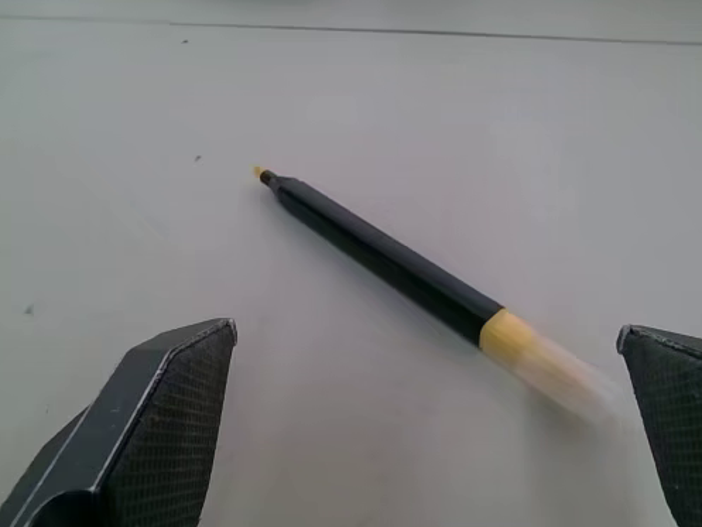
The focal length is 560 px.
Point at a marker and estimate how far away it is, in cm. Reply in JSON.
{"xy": [509, 341], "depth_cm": 13.8}
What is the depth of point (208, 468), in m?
0.08
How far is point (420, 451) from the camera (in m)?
0.13
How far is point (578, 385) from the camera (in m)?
0.13
